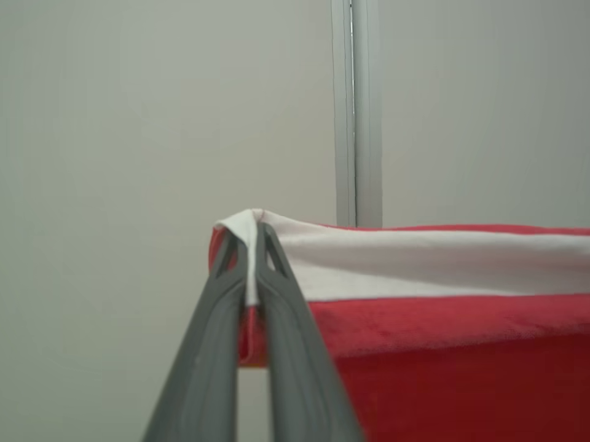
From this vantage point, how far off is the surface at (410, 196)? No need to be exact.
Answer:
49 centimetres.
How far into the scene is the surface at (514, 121), counting from the camera? No need to be exact.
Answer:
52 centimetres.
depth of the surface at (131, 259)
No need to be exact.
Answer:
41 centimetres.
How far does the camera sit from the surface at (160, 153)? No need to be exact.
Answer:
42 centimetres.
